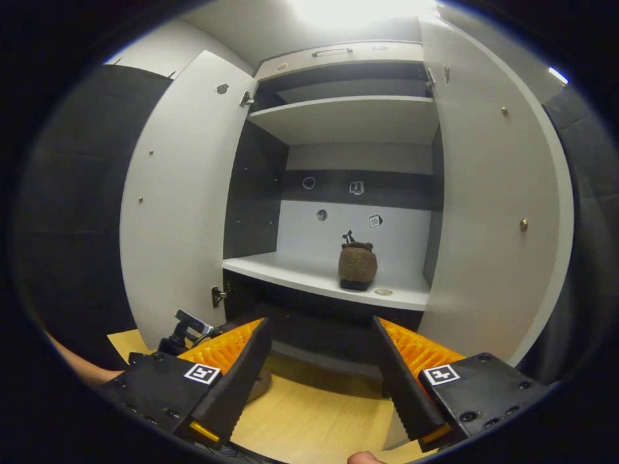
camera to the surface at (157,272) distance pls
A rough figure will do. about 13 inches
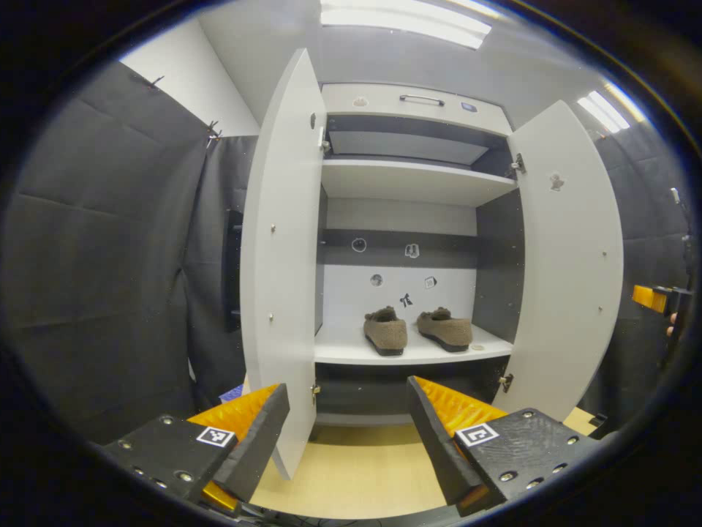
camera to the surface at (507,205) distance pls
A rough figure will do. about 22 inches
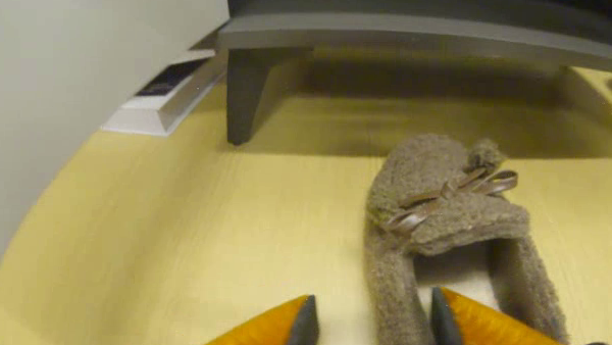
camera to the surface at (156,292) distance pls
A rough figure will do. about 8 inches
